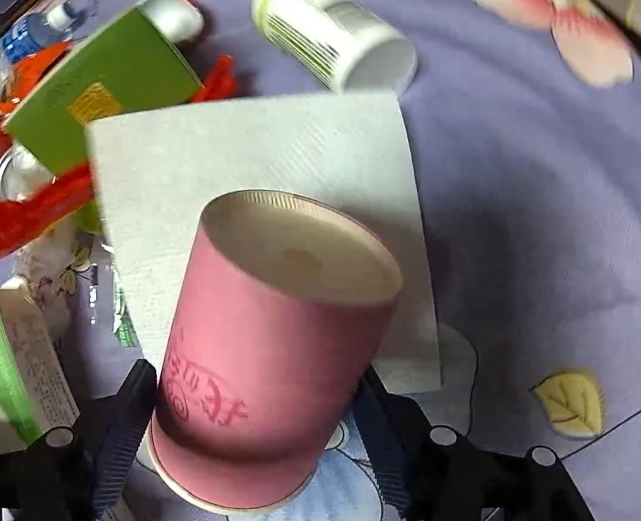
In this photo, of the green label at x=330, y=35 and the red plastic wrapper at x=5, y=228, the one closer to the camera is the red plastic wrapper.
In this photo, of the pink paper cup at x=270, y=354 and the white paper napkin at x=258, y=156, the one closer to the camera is the pink paper cup.
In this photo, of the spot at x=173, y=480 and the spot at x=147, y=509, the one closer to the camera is the spot at x=173, y=480.
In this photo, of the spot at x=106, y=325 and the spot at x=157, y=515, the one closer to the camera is the spot at x=157, y=515.
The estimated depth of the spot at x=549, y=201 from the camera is 15.4 cm.
